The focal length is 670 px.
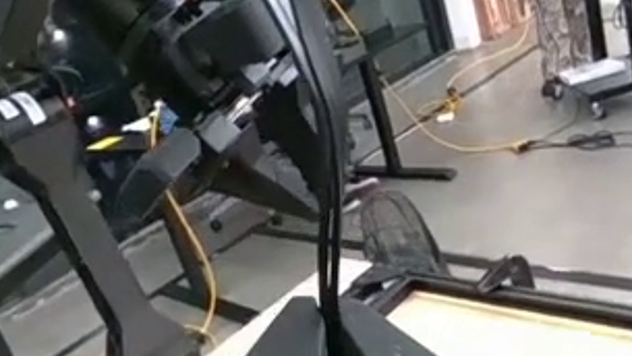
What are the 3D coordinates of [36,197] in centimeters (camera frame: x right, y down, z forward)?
(-25.7, 1.8, 59.6)

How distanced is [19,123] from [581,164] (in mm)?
3208

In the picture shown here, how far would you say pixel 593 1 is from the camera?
4.06m

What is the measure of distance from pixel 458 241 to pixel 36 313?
7.878 feet

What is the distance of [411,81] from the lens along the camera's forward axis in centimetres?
577.4

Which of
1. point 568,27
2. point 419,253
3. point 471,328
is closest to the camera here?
point 471,328

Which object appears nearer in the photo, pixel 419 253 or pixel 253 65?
pixel 253 65

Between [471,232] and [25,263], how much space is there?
227.6cm

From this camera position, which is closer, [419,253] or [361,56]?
[419,253]

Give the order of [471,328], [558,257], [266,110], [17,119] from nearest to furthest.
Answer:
[266,110] < [17,119] < [471,328] < [558,257]

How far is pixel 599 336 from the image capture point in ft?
2.34

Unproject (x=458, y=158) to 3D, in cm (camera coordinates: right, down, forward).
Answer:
(81.1, -10.8, 390.7)

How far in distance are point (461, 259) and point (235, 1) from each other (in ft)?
8.57

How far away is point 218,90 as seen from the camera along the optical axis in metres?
0.39

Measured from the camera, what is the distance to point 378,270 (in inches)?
37.35

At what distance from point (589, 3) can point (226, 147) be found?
416.9 centimetres

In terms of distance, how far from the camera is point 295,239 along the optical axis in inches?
138.20

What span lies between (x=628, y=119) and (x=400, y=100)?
194.1 centimetres

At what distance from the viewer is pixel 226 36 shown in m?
0.37

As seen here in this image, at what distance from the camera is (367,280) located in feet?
3.06

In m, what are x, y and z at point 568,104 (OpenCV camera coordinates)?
(1.519, -0.439, 4.167)

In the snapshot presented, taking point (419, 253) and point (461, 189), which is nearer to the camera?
point (419, 253)

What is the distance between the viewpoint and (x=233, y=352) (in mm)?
891
